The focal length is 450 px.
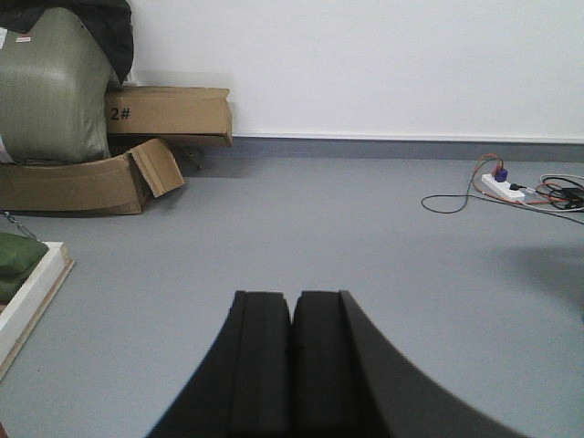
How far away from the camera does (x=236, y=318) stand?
11.3 centimetres

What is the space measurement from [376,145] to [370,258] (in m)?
0.841

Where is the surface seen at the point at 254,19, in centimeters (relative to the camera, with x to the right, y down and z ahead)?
(-16.3, -79.6, 196.3)

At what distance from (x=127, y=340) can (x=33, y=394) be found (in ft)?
0.819

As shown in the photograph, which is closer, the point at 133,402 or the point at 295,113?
the point at 133,402

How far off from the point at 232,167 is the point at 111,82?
645 millimetres

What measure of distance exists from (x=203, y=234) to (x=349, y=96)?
978mm

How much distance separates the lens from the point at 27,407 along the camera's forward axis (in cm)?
108.9

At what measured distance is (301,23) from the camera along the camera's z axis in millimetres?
1968

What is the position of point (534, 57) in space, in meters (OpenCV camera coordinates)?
(1.078, -0.652, 2.024)

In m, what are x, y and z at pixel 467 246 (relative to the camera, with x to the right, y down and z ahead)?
(0.651, 0.162, 1.680)

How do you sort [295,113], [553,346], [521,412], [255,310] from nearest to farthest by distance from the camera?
1. [255,310]
2. [521,412]
3. [553,346]
4. [295,113]

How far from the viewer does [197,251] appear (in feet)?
5.351

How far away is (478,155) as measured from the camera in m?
2.296

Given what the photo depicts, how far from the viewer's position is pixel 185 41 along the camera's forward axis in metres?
2.024

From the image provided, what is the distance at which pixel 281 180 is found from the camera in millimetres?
2109

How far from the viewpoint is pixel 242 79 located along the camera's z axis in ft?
6.934

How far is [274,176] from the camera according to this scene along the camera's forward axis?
84.37 inches

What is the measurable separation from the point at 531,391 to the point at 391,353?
1290 millimetres

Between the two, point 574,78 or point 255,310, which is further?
point 574,78

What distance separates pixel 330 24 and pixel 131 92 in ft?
2.999

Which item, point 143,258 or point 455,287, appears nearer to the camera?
point 455,287

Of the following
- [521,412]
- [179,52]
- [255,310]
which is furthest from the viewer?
[179,52]
